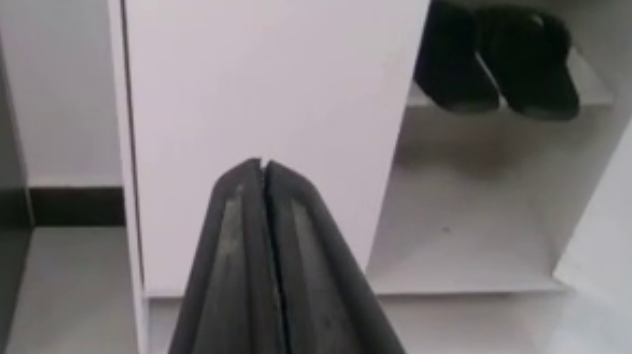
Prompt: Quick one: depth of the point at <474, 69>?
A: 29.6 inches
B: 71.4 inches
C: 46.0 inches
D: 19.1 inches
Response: A

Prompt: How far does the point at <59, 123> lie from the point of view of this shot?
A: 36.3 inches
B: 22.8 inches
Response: A

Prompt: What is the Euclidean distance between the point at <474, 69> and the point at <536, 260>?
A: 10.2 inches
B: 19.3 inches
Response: A

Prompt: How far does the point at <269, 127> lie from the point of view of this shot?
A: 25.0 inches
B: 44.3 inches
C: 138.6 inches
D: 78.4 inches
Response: A

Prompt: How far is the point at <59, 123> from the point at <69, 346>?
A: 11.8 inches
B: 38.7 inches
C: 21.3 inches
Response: A

